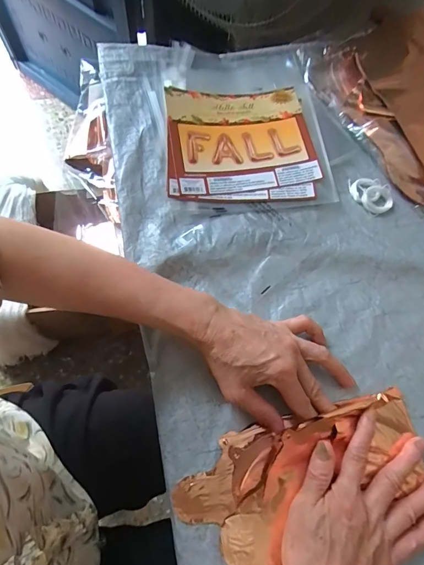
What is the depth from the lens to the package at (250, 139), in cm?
47.3
